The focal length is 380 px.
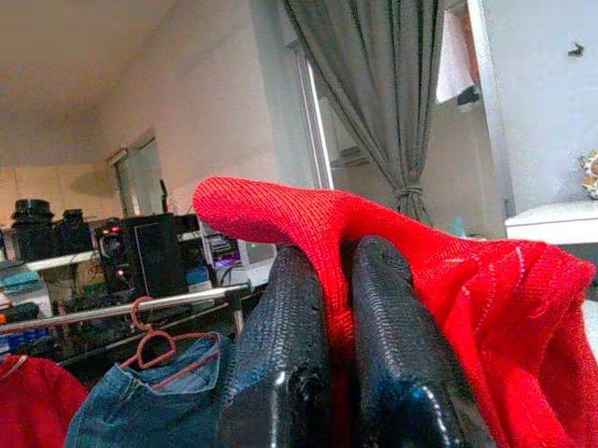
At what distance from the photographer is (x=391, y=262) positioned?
0.08 metres

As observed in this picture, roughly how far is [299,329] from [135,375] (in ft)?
2.72

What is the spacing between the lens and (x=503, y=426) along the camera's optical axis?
81mm

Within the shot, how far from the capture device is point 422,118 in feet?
5.06

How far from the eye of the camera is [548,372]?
0.09 m

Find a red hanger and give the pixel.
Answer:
[154, 346]

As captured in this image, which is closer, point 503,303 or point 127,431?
point 503,303

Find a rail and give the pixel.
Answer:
(113, 309)

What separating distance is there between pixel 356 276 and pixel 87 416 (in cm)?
81.3

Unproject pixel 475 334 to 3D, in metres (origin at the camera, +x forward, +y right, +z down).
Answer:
(0.086, 0.040, 0.026)

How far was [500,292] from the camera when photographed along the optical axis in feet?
0.28

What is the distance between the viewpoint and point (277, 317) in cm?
6.2

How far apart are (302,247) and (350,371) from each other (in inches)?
1.03

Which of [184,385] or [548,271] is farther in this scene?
[184,385]

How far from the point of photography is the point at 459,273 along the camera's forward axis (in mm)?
93

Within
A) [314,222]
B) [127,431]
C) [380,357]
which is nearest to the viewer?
[380,357]

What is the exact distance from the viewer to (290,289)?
0.223ft

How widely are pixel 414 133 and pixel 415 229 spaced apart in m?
1.57

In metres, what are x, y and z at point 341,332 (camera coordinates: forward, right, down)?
(0.071, 0.008, 0.021)
